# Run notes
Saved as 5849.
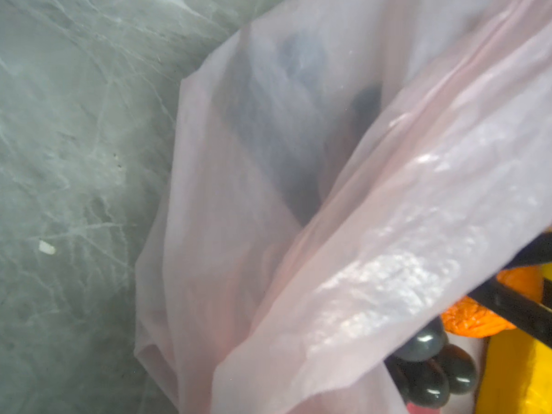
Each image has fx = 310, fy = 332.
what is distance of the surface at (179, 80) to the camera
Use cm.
14.3 cm
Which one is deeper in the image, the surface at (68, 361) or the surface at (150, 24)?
the surface at (150, 24)
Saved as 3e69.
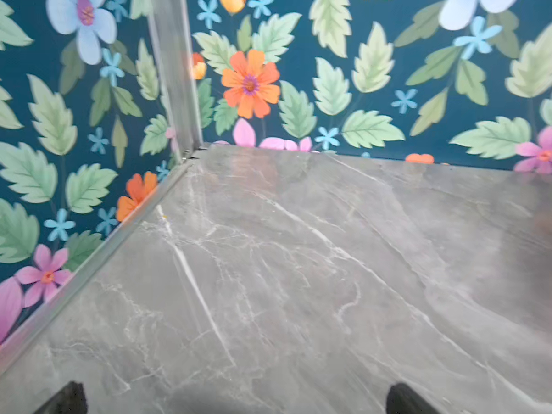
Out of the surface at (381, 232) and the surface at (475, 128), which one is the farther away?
the surface at (475, 128)
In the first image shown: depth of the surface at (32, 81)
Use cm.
11.4 cm
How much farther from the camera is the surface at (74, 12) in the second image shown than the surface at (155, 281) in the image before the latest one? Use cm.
18.0 cm
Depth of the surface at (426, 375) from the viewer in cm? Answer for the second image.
19.9 cm
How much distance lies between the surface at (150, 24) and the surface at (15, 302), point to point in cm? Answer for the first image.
12.4 cm
